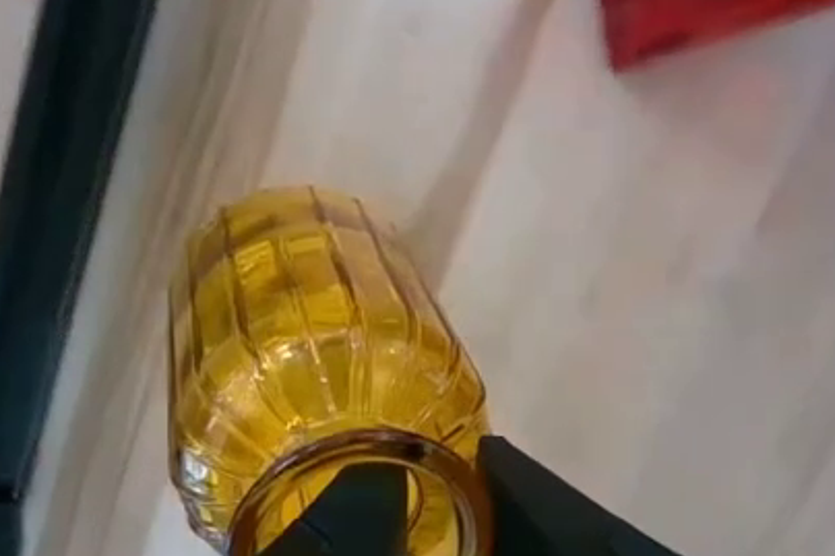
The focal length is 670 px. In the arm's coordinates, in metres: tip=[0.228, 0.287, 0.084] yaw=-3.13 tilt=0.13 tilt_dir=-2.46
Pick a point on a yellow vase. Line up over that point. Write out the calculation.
Yellow vase: at (311, 395)
Where the gripper would land: (448, 467)
Error right in the picture ≈ -0.022 m
Error up in the picture ≈ 0.015 m
Picture right, in the arm's axes = (cos(yaw), sin(yaw)) = (cos(-3.13), sin(-3.13)) = (-1.000, -0.012)
Picture up, in the arm's axes = (-sin(yaw), cos(yaw)) = (0.012, -1.000)
Move = error right × picture right + error up × picture up = -0.022 × (-1.000, -0.012) + 0.015 × (0.012, -1.000) = (0.022, -0.015) m
Goal = tip + move = (0.228, 0.287) + (0.022, -0.015) = (0.250, 0.272) m
Distance to move = √(0.022² + (-0.015)²) = 0.027 m
Lined up already (within 0.02 m)? 0.027 ≥ 0.02, so no
